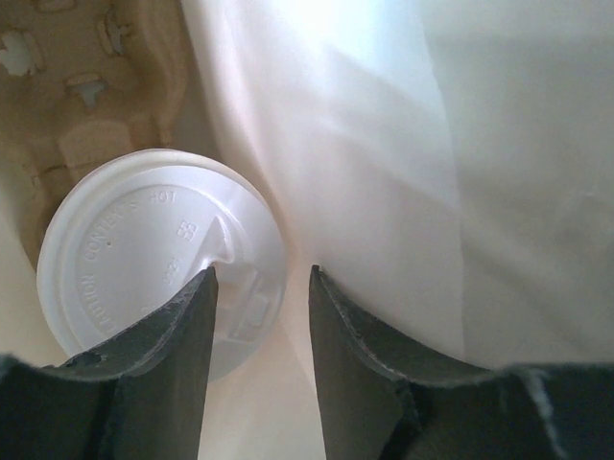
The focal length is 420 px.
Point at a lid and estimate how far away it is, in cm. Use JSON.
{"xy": [164, 216], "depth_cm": 13.9}
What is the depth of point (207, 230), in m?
0.142
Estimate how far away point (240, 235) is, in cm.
14.3
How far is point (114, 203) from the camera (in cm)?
13.5
